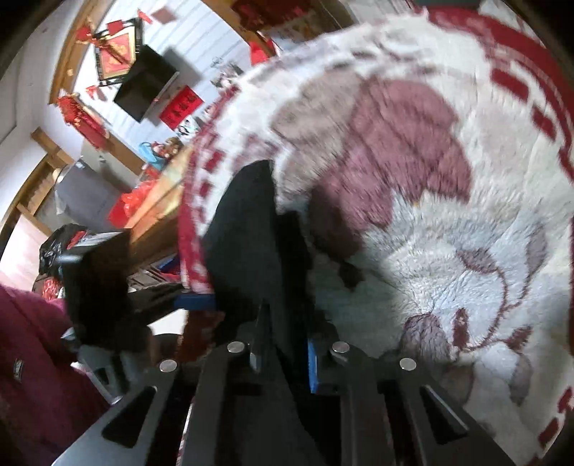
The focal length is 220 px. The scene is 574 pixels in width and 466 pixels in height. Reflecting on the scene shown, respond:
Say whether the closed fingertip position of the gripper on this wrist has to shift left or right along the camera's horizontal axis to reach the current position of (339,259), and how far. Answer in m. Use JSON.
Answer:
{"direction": "right", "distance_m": 0.034}

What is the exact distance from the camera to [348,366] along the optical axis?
0.065 metres

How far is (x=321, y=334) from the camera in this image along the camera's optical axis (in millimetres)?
86

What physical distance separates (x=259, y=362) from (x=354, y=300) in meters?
0.082

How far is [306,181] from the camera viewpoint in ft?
0.465

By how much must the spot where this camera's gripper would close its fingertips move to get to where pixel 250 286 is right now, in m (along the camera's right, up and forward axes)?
(-0.022, 0.010, 0.008)

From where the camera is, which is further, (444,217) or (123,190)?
(123,190)

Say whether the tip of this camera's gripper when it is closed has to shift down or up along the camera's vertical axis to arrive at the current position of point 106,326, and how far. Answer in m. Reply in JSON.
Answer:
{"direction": "down", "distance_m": 0.033}

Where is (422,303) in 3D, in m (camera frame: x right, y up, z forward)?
(0.083, -0.034, 0.109)

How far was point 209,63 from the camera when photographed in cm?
114.6

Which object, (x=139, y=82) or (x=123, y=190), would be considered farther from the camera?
(x=123, y=190)

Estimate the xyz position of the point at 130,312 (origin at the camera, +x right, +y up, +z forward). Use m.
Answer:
(-0.146, -0.064, 0.165)

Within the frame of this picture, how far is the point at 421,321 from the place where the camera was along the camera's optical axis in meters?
0.107

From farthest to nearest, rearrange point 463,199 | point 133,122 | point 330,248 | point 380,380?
point 133,122
point 330,248
point 463,199
point 380,380

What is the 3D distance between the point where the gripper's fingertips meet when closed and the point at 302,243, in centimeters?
4.2

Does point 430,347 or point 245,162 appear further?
point 245,162

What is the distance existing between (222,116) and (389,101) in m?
0.205

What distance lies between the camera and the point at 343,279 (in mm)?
135

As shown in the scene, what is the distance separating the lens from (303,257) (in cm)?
14.4

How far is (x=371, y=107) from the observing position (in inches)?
4.54

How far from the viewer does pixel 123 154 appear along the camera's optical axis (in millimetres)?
1903

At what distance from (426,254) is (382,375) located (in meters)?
0.075

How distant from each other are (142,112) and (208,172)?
6.540ft

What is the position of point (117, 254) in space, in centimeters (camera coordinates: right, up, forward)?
(-14.4, -0.8, 15.1)

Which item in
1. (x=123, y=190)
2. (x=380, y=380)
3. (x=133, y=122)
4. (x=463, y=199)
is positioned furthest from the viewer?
(x=123, y=190)

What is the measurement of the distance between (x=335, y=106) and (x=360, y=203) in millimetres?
78

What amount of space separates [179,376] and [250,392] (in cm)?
2.6
